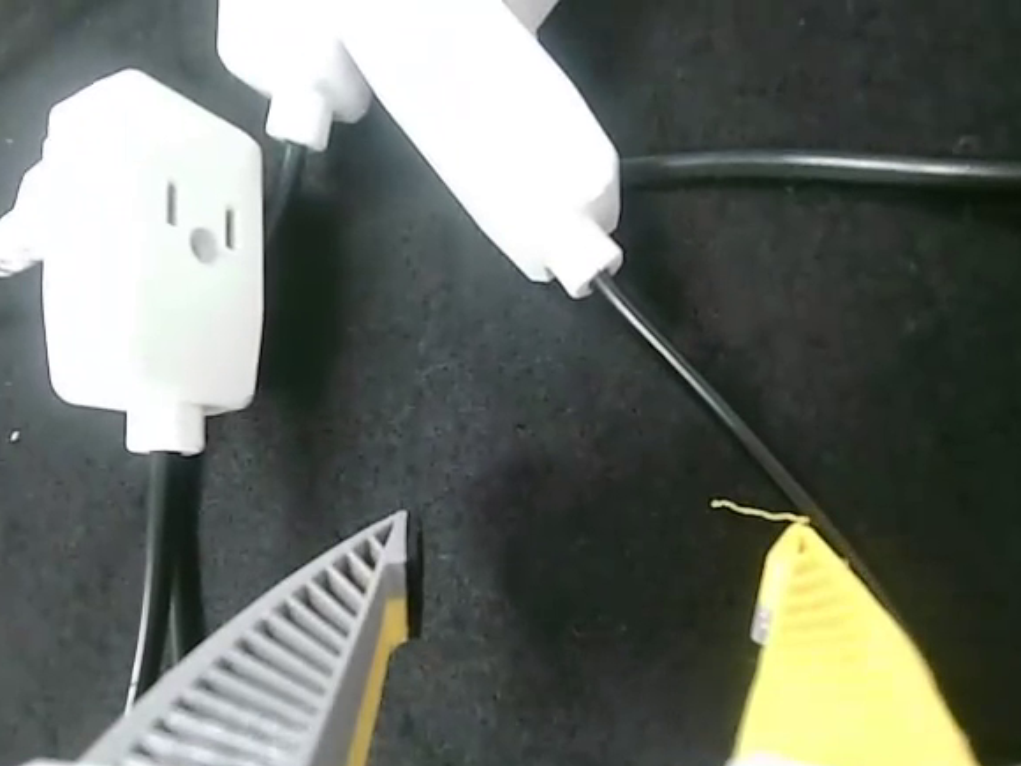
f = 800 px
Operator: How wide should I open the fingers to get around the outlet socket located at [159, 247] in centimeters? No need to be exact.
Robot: 5
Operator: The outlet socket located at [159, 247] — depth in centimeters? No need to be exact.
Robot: 12
